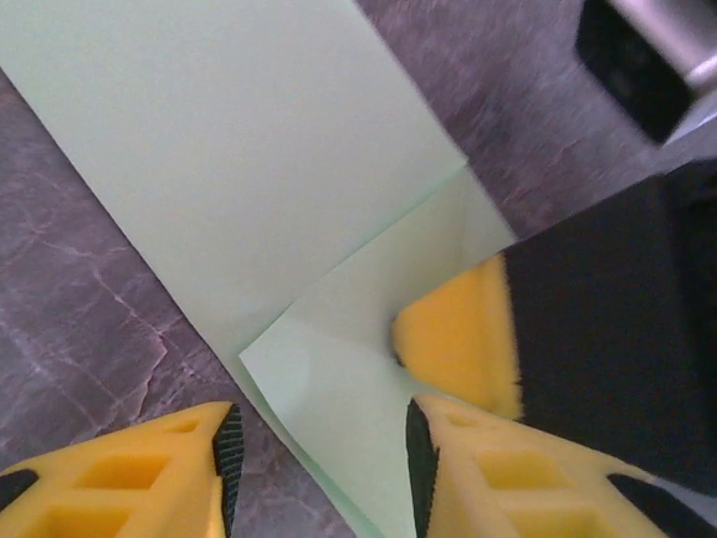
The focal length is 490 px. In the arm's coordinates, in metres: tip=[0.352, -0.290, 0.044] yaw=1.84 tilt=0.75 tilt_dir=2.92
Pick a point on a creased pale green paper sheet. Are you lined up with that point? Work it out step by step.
Creased pale green paper sheet: pixel (213, 81)
Going straight down, the gripper lands at: (272, 403)
Gap right in the image ≈ -0.018 m
Gap up in the image ≈ 0.082 m
Image right, in the arm's axes = (cos(yaw), sin(yaw)) = (cos(1.84), sin(1.84)) = (-0.266, 0.964)
Image up, in the arm's axes = (-sin(yaw), cos(yaw)) = (-0.964, -0.266)
Move = gap right * image right + gap up * image up = -0.018 * (-0.266, 0.964) + 0.082 * (-0.964, -0.266) = (-0.074, -0.039) m
Goal = tip + move = (0.352, -0.290) + (-0.074, -0.039) = (0.278, -0.329) m
Distance to move = sqrt((-0.074)^2 + (-0.039)^2) = 0.084 m
Lined up (within 0.02 m)? 0.084 >= 0.02, so no
